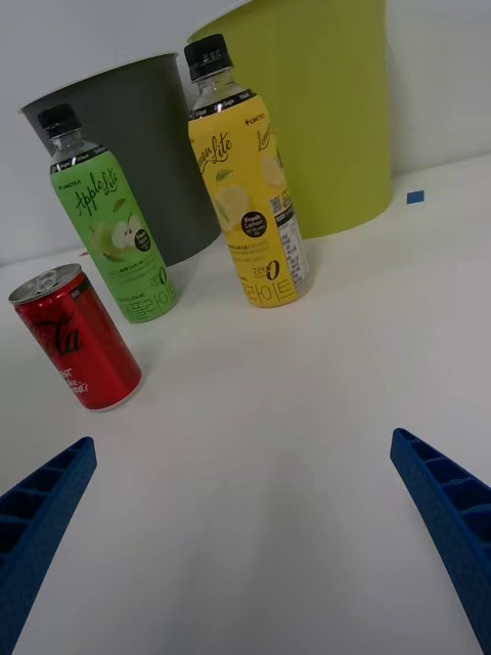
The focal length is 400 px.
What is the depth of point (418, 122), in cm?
51.7
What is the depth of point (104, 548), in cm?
21.0
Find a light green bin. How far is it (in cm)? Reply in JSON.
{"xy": [322, 114], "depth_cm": 38.6}
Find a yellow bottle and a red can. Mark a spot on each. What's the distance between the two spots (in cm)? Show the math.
Yellow bottle: pixel (251, 191), depth ≈ 30.5 cm
Red can: pixel (77, 338), depth ≈ 27.8 cm
Difference in the image plane ≈ 16.4 cm
Depth difference = 30.5 − 27.8 = 2.7 cm
Total distance = √(difference in the image plane² + depth difference²) = √(16.4² + 2.7²) = 16.6 cm
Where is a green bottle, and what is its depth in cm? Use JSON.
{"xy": [112, 232], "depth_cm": 37.1}
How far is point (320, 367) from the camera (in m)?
0.274
